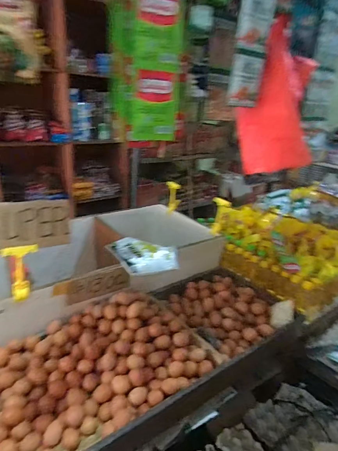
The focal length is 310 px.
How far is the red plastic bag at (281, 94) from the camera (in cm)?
60.4
